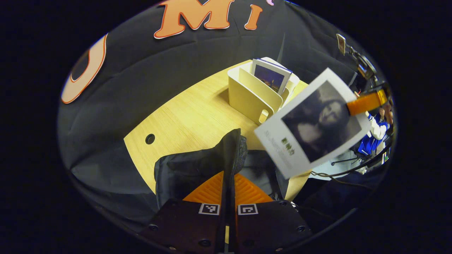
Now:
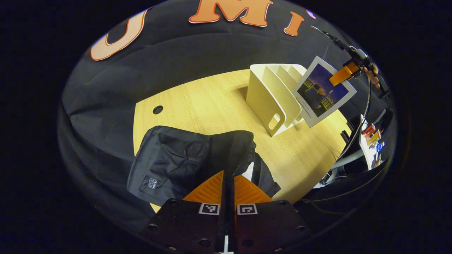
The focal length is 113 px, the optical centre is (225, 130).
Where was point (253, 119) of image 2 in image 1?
[243, 120]
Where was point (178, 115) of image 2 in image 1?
[173, 137]
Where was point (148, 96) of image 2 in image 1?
[133, 127]
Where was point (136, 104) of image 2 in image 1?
[124, 139]
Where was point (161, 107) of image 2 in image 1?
[152, 135]
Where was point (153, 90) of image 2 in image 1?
[135, 119]
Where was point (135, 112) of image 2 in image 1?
[128, 148]
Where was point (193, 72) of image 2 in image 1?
[169, 90]
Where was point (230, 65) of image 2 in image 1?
[201, 74]
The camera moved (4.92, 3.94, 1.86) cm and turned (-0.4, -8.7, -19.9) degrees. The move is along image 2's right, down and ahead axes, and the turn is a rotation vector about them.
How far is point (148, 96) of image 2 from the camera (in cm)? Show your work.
In image 1: (133, 127)
Lens distortion: too large to triangulate
Estimated depth ≈ 47.2 cm
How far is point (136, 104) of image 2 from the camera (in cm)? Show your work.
In image 1: (124, 139)
Lens distortion: too large to triangulate
Estimated depth ≈ 46.0 cm
